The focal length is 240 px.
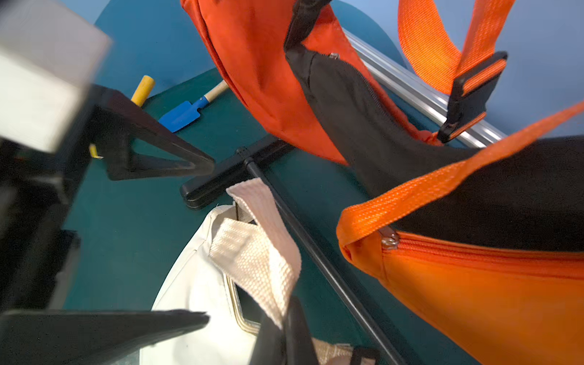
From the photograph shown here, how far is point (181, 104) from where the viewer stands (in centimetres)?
53.1

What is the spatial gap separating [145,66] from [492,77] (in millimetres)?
615

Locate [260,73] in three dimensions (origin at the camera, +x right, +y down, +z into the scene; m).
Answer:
(-0.029, -0.093, 0.222)

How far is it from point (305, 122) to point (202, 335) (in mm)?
277

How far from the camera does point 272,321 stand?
0.08m

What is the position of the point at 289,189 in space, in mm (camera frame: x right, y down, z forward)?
(-6, 11, 434)

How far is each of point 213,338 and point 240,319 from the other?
0.135 feet

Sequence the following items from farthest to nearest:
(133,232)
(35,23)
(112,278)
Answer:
(133,232) > (112,278) > (35,23)

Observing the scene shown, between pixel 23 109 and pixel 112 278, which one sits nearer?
pixel 23 109

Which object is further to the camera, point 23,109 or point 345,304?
point 345,304

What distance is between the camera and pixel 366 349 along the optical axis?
31.2 cm

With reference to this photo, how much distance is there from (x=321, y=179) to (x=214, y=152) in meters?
0.21

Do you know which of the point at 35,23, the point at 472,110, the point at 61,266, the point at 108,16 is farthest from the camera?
the point at 108,16

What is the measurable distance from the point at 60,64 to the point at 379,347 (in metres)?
0.37

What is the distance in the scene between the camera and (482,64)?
0.17m

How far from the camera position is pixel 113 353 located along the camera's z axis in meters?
0.09

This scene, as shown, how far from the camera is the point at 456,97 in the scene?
18.3cm

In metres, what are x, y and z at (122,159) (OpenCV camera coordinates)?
(-0.116, -0.015, 0.158)

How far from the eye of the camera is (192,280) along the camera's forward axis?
1.095ft

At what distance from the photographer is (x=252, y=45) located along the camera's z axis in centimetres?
20.8

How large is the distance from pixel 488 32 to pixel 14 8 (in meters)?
0.22

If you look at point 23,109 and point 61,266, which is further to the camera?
point 61,266

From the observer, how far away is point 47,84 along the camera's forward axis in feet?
0.19
